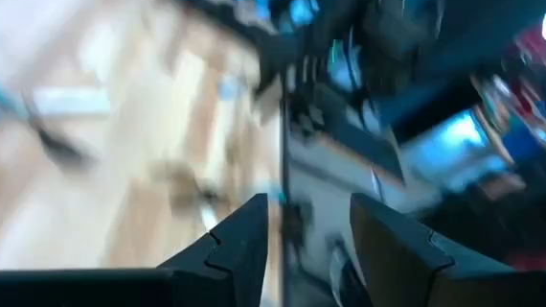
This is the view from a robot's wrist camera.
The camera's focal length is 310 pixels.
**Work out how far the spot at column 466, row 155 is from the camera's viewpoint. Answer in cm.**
301 cm

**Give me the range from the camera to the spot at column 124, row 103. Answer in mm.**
449 mm

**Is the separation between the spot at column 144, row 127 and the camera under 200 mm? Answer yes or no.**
no

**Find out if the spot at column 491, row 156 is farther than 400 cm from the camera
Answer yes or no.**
no

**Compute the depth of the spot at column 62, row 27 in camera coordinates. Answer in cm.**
46 cm

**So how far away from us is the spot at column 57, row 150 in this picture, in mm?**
361 mm

